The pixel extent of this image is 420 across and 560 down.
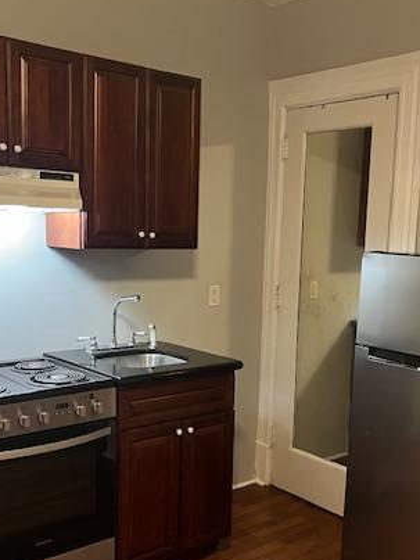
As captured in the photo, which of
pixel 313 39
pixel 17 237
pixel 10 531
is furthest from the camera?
pixel 313 39

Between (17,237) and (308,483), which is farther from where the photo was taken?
(308,483)

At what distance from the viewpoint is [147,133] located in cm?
303

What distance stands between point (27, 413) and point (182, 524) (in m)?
0.98

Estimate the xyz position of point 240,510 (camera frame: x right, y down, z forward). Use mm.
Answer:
(169, 1275, 3685)

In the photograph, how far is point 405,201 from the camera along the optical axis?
3.24m

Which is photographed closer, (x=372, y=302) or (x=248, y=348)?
(x=372, y=302)

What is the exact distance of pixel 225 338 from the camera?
389 cm

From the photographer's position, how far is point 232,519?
3.51 meters

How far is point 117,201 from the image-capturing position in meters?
2.96

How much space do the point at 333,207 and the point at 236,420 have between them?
53.8 inches

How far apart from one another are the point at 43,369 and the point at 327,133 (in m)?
1.95

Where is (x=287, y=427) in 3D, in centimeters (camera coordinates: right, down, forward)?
(46, 87, 394)

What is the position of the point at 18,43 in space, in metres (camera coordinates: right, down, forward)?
(-0.72, -0.89, 2.62)

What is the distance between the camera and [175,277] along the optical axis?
362 centimetres

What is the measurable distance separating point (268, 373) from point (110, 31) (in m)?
2.07

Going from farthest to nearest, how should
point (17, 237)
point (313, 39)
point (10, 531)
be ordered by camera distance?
point (313, 39), point (17, 237), point (10, 531)

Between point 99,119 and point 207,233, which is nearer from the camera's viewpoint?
point 99,119

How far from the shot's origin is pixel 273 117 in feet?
12.9

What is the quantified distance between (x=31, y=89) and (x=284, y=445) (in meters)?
2.42

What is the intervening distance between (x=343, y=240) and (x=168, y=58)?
1300 mm

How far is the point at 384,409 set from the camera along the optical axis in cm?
263

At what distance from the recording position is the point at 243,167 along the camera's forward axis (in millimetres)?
3875
